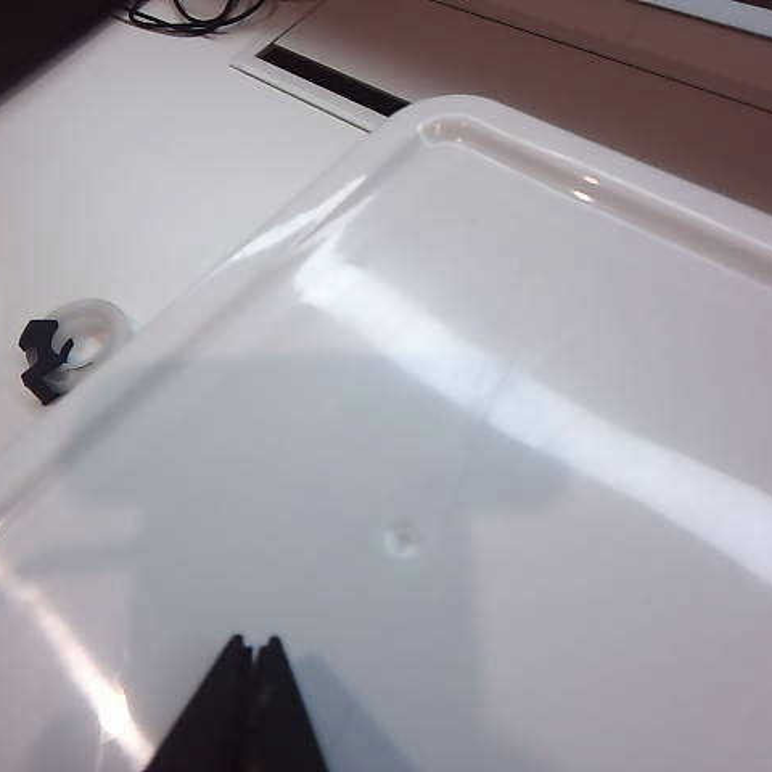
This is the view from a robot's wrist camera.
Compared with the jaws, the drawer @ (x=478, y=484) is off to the right.
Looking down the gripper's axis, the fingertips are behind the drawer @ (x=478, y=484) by 6 in.
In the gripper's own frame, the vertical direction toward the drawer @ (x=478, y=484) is down.
